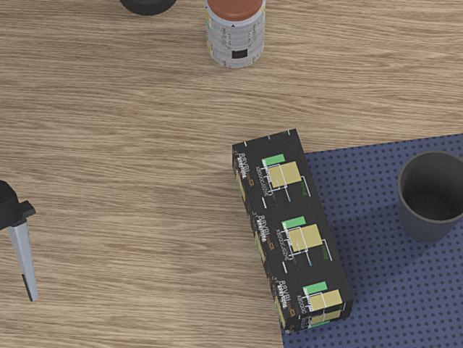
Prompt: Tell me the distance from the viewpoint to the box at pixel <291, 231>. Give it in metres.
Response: 1.41

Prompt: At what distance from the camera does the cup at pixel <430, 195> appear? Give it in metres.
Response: 1.49

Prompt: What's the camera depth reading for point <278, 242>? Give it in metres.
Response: 1.41

